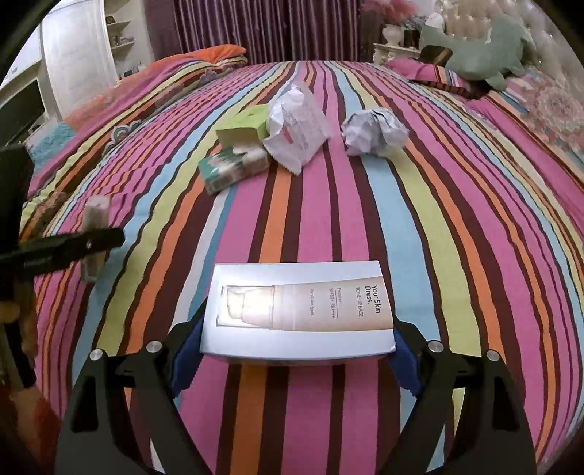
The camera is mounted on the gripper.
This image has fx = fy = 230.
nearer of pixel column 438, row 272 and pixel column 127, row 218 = pixel column 438, row 272
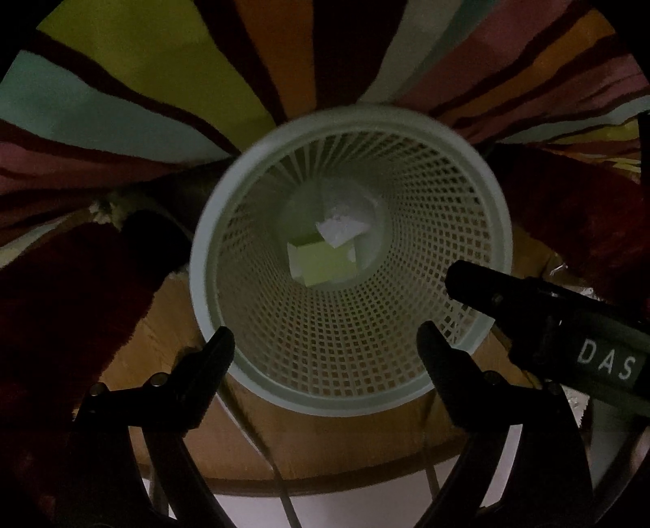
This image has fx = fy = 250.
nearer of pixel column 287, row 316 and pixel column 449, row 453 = pixel column 287, row 316
